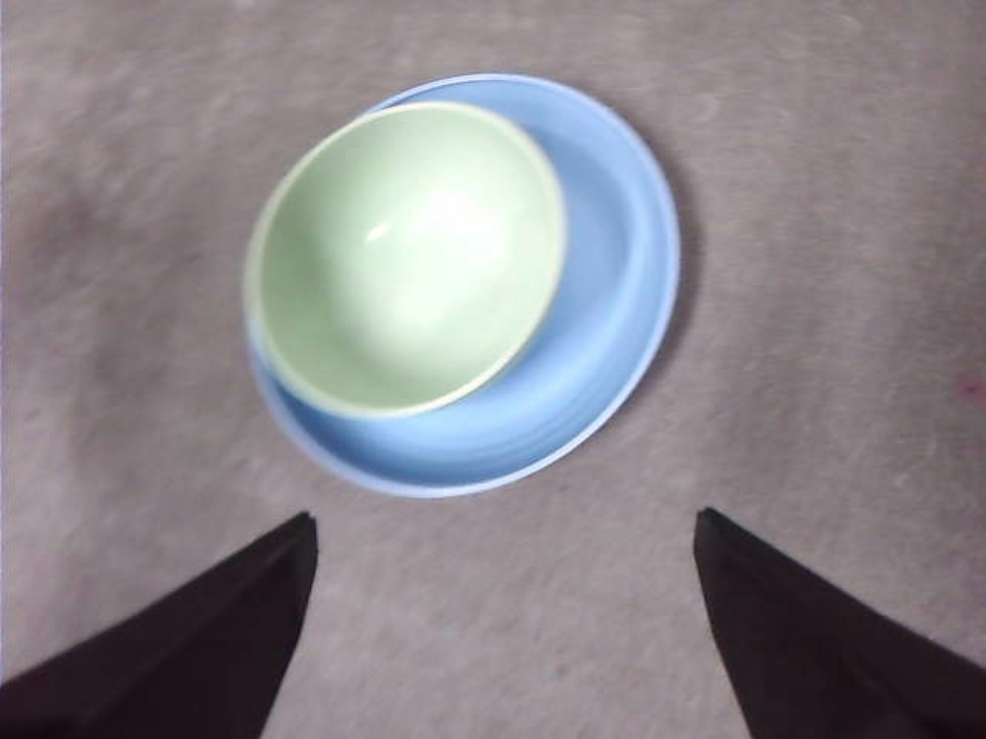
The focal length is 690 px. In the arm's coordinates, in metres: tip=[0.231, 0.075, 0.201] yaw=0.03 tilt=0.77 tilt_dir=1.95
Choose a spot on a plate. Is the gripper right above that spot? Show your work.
Plate: at (618, 294)
Where the gripper would land: (639, 580)
Error right in the image ≈ -0.002 m
Error up in the image ≈ 0.125 m
Image right, in the arm's axes = (cos(yaw), sin(yaw)) = (cos(0.03), sin(0.03)) = (1.000, 0.030)
Image up, in the arm's axes = (-sin(yaw), cos(yaw)) = (-0.030, 1.000)
Move = error right * image right + error up * image up = -0.002 * (1.000, 0.030) + 0.125 * (-0.030, 1.000) = (-0.006, 0.125) m
Target = tip + move = (0.231, 0.075) + (-0.006, 0.125) = (0.225, 0.200) m
Distance to move = sqrt((-0.006)^2 + 0.125^2) = 0.125 m
Lined up (within 0.02 m)? 0.125 >= 0.02, so no
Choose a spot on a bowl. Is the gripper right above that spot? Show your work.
Bowl: at (402, 254)
Where the gripper would land: (639, 580)
Error right in the image ≈ -0.109 m
Error up in the image ≈ 0.157 m
Image right, in the arm's axes = (cos(yaw), sin(yaw)) = (cos(0.03), sin(0.03)) = (1.000, 0.030)
Image up, in the arm's axes = (-sin(yaw), cos(yaw)) = (-0.030, 1.000)
Move = error right * image right + error up * image up = -0.109 * (1.000, 0.030) + 0.157 * (-0.030, 1.000) = (-0.114, 0.154) m
Target = tip + move = (0.231, 0.075) + (-0.114, 0.154) = (0.117, 0.229) m
Distance to move = sqrt((-0.114)^2 + 0.154^2) = 0.192 m
Lined up (within 0.02 m)? 0.192 >= 0.02, so no
